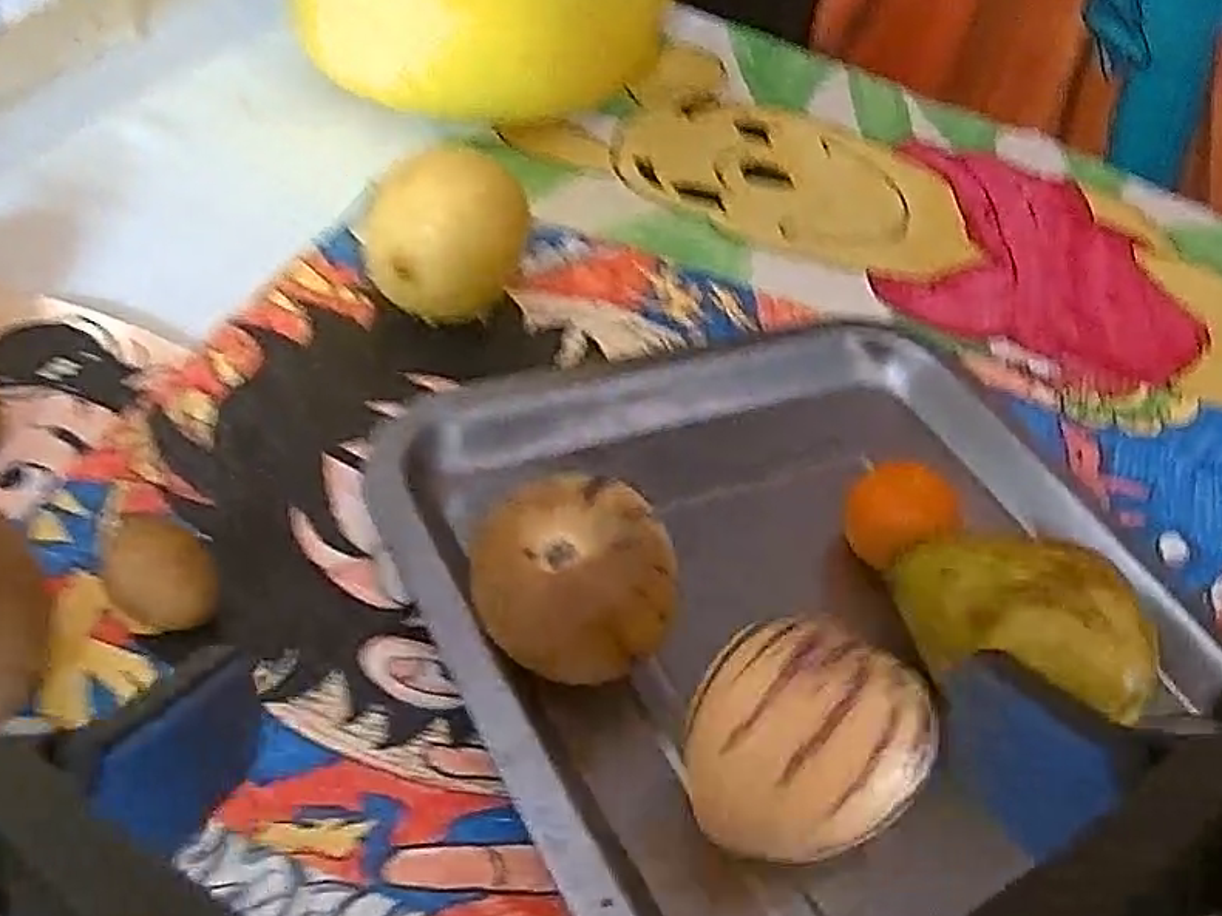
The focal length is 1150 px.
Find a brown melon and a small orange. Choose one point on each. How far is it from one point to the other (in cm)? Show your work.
Brown melon: at (577, 580), depth: about 25.2 cm
Small orange: at (901, 513), depth: about 30.2 cm
Gap in the image plane: about 8.7 cm
Depth gap = 30.2 - 25.2 = 5.0 cm
Distance = sqrt(gap in the image plane^2 + depth gap^2) = sqrt(8.7^2 + 5.0^2) = 10.0 cm
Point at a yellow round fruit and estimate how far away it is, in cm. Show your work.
Position in the image: (445, 235)
Edge pixels: (391, 305), (499, 162)
Size in the image = sqrt((499 - 391)^2 + (305 - 162)^2) = 179 px
True size: about 5.8 cm
Distance = focal length * true size / size in the image = 1150 * 5.8 / 179 = 37.3 cm
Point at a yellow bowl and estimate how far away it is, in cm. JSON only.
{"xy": [488, 16], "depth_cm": 42.9}
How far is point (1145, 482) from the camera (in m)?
0.351
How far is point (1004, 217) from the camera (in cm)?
51.5
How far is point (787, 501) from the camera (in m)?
0.332
